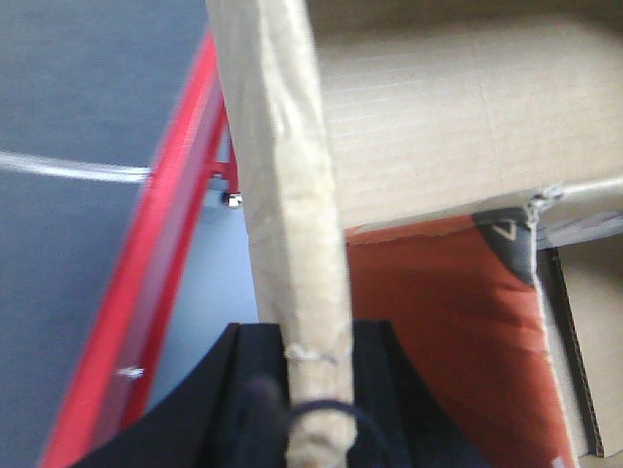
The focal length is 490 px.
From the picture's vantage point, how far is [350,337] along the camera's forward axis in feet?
0.298

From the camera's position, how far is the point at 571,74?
309 millimetres

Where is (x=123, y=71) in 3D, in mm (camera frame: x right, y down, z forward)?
(-279, -241, 720)

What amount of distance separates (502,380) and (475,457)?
6.3cm

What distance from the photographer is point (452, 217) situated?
0.124m

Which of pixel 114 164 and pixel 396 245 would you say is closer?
pixel 396 245

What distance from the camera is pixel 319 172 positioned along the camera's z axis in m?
0.089

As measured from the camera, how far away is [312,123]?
0.089 m

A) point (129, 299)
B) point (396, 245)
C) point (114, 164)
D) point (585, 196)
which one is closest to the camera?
point (585, 196)

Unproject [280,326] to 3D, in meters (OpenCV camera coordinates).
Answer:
(-0.006, 0.018, 0.099)

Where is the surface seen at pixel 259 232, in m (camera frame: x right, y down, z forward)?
(-0.012, 0.000, 0.117)

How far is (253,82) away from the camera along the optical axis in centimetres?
9.9

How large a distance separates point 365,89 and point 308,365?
220 mm

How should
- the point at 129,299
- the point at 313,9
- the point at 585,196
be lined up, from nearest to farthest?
the point at 585,196, the point at 313,9, the point at 129,299

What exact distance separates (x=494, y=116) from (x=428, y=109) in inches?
1.65

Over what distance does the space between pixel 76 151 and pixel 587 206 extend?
25.18 inches

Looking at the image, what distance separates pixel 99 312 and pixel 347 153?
12.85 inches

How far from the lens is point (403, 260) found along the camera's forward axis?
0.510 feet

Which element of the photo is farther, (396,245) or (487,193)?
(487,193)

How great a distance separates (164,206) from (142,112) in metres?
0.214

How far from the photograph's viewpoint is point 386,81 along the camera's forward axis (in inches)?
11.08

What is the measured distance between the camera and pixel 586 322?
1.007 feet

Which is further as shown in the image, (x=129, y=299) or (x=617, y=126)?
(x=129, y=299)
